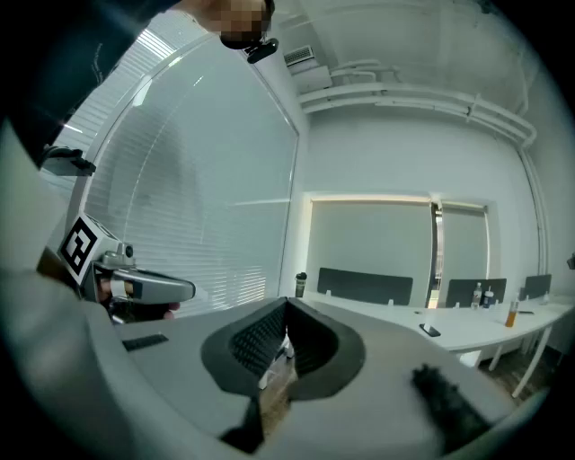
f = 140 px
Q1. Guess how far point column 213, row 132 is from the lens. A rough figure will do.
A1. Depth: 557 mm.

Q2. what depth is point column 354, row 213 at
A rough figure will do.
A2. I'd estimate 1324 mm.

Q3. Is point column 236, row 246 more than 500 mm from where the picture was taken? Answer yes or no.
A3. Yes

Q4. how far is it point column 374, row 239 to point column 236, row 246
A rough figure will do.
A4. Somewhere around 1215 mm.

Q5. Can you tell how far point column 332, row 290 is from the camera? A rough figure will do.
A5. Roughly 1123 mm from the viewpoint.

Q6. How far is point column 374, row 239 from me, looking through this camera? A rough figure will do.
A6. The depth is 1197 mm.

